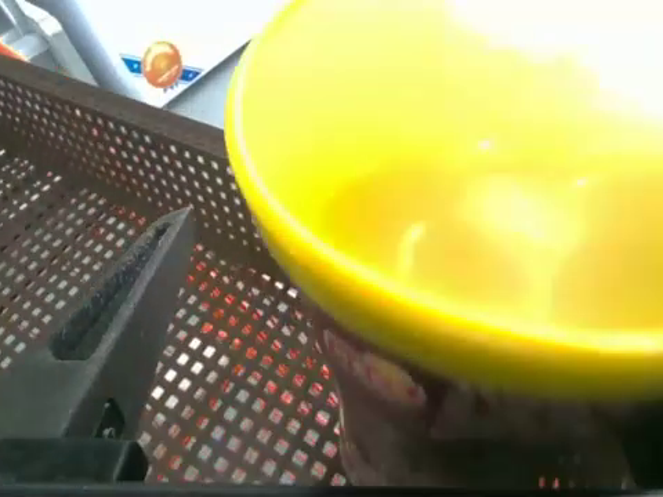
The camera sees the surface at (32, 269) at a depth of 11.9 in.
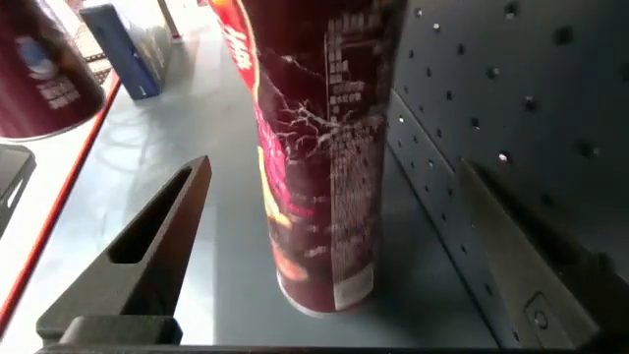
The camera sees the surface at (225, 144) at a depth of 12.5 in.
